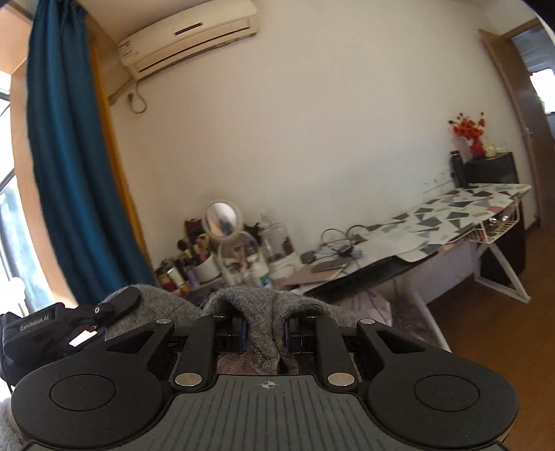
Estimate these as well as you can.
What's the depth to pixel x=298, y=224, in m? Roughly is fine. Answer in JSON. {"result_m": 1.38}
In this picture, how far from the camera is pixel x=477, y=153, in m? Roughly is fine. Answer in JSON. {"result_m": 1.26}
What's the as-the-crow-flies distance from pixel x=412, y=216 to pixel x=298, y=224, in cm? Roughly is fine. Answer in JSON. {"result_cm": 64}
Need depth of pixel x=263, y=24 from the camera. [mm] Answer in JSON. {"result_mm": 1156}
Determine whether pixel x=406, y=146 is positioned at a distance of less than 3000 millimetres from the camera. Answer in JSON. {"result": true}
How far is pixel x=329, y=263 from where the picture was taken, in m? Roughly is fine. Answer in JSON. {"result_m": 1.06}
